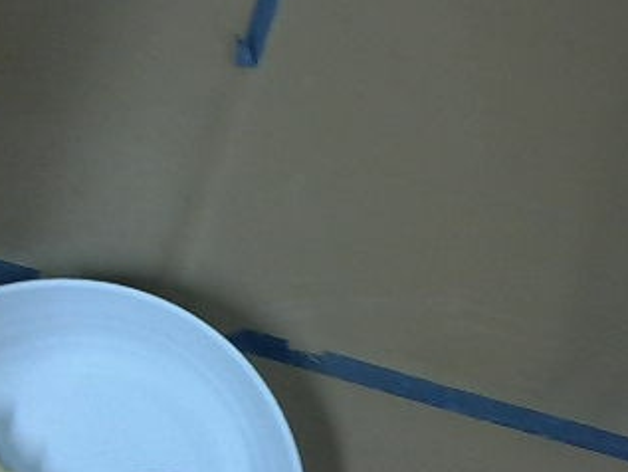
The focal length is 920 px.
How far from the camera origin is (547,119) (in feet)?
1.348

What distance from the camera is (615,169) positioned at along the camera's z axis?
410mm

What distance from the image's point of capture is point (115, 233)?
414 millimetres

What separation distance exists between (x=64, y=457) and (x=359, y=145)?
0.605ft

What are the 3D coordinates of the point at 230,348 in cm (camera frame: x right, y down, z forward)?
(-3.4, 4.5, 38.5)

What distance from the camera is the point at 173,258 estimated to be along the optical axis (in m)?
0.414

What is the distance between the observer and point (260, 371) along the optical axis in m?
0.413

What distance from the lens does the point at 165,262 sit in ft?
1.357

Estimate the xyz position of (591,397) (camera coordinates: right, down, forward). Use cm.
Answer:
(12.3, 7.2, 40.9)

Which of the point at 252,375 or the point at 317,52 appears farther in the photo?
the point at 317,52

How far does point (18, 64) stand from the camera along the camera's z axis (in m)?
0.415

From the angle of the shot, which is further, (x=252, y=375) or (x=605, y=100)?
(x=605, y=100)

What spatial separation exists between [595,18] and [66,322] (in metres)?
0.271

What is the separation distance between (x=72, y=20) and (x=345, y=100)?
4.99 inches

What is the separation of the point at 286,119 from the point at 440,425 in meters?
0.151

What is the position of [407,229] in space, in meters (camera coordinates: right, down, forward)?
(0.042, -0.003, 0.411)

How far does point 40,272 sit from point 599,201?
0.250m

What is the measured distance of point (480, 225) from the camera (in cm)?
41.1

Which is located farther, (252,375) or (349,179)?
(349,179)

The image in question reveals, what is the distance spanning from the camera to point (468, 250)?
41.1 centimetres

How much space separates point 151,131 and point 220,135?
0.100ft
